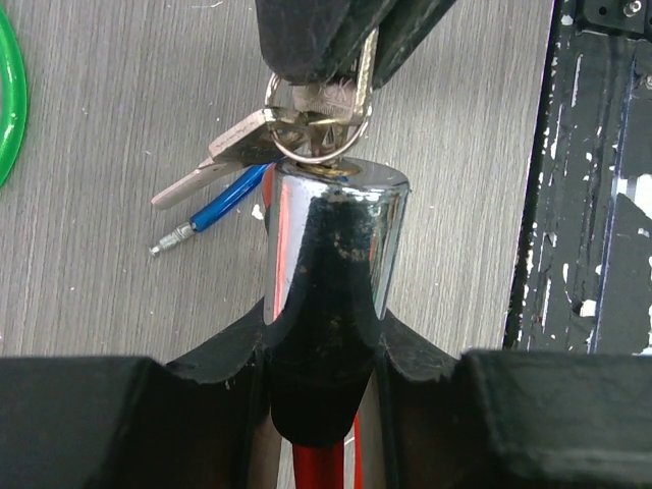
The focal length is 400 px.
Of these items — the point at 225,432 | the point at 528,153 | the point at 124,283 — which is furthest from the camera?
the point at 528,153

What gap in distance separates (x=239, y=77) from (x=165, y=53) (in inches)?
2.02

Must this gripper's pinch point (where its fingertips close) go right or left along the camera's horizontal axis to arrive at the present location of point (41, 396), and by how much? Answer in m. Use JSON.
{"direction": "left", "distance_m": 0.021}

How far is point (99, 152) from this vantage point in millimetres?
262

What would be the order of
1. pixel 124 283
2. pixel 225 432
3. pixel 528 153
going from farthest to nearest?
pixel 528 153 > pixel 124 283 > pixel 225 432

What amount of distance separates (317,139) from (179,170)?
224mm

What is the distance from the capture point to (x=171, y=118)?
0.875 feet

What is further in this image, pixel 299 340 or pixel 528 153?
pixel 528 153

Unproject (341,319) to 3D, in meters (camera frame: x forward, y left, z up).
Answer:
(0.074, -0.003, -0.013)

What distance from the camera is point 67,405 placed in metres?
0.032

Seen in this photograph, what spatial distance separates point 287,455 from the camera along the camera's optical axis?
28.2cm

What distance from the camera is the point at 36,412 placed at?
1.26 inches

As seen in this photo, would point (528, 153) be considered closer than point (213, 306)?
No

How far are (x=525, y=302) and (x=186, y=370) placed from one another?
0.285 meters

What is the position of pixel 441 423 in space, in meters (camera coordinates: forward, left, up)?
(0.048, -0.014, -0.021)

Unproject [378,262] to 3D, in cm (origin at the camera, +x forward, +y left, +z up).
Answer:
(7.1, -0.9, -0.3)

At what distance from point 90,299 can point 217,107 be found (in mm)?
154

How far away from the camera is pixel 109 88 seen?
262mm

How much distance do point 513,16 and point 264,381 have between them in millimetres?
324

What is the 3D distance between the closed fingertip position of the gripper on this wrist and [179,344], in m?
0.163

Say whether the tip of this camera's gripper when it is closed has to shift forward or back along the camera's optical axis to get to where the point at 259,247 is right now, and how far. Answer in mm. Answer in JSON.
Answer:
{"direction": "forward", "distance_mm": 125}

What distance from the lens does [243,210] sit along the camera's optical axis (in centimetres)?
27.3

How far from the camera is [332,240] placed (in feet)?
0.215

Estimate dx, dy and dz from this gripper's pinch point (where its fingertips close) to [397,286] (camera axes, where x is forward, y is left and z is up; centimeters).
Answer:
(13.6, -5.3, -1.2)

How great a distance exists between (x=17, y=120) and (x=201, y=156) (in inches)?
4.45

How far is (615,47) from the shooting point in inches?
11.70

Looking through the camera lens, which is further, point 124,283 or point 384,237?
point 124,283
